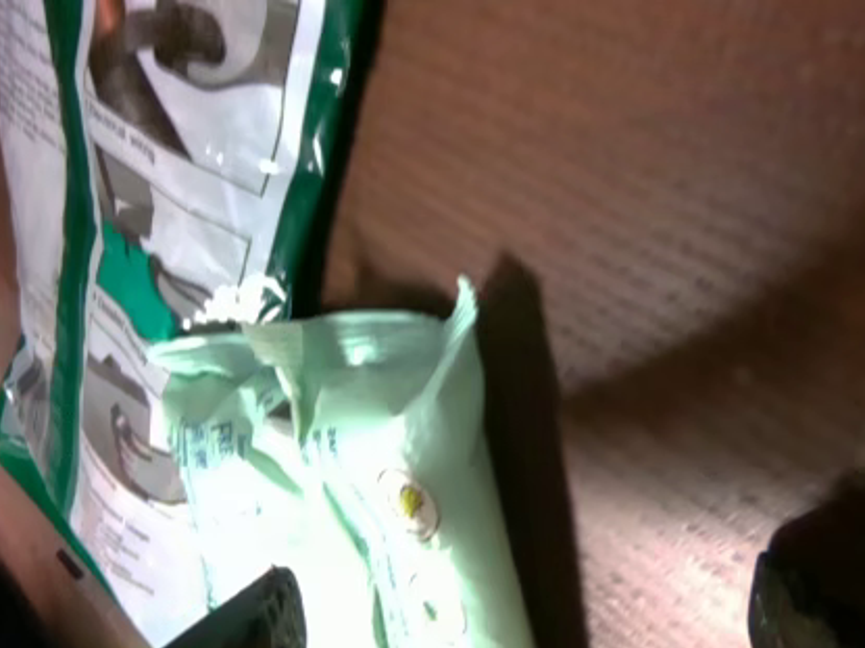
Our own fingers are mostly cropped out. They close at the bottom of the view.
To point right at the package near (171,96), I need to shift 6.7 centimeters left and 6.6 centimeters up.
The picture puts the package near (171,96) at a depth of 13.1 centimeters.
